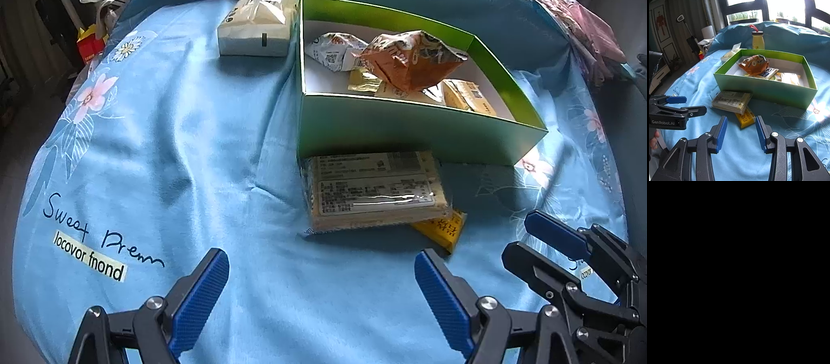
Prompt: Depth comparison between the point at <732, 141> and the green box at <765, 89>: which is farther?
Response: the green box at <765, 89>

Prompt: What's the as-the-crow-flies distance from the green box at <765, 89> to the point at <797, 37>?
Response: about 441 mm

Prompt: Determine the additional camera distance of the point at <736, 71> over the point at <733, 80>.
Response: about 134 mm

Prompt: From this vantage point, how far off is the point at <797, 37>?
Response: about 353 mm

